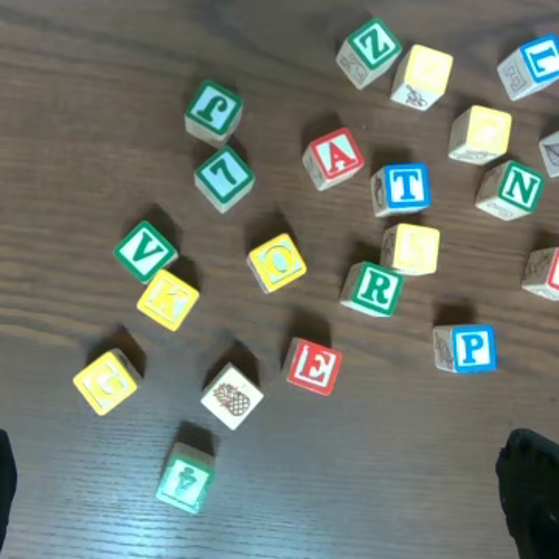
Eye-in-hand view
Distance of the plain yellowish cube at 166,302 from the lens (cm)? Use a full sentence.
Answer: Judging by eye, the plain yellowish cube at 166,302 is 32.4 cm from the camera.
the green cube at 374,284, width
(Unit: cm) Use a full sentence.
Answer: The real-world width of the green cube at 374,284 is close to 3.6 cm.
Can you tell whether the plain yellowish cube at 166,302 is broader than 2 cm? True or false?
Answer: True.
